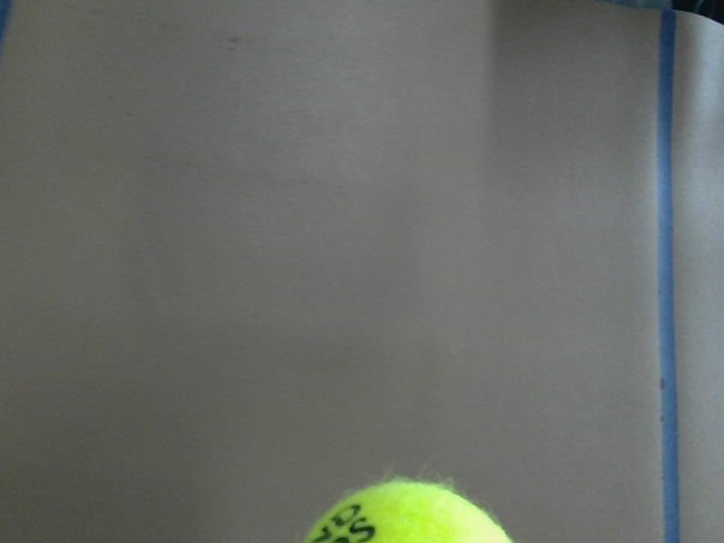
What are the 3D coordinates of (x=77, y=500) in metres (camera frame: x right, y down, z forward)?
(-0.138, 0.111, 0.268)

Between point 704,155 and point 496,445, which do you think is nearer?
point 496,445

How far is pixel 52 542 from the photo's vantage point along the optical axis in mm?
262

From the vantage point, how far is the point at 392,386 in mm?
306

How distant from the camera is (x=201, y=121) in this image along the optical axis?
0.31 meters

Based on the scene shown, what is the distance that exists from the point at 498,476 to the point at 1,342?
269 millimetres

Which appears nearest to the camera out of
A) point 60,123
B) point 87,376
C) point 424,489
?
point 424,489

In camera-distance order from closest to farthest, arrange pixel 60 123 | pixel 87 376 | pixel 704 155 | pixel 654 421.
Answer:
pixel 87 376
pixel 60 123
pixel 654 421
pixel 704 155

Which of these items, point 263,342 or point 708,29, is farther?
point 708,29

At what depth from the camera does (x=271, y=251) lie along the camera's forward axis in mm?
307

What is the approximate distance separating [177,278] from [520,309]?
196 millimetres

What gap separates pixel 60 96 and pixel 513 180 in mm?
264

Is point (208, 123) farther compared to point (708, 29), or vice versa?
point (708, 29)

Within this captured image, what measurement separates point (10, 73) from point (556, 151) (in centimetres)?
32.0

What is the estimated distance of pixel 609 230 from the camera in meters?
0.35

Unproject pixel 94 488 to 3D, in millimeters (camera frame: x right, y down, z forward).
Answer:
(-131, 106, 270)

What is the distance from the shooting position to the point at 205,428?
0.933 ft

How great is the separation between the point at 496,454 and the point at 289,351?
0.13m

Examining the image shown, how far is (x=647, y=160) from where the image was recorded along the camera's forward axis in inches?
14.29

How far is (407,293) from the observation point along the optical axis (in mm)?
317

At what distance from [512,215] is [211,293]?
0.598 feet

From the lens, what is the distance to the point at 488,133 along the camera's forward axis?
0.34m

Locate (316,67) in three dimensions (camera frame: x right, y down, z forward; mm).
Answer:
(-27, -122, 332)
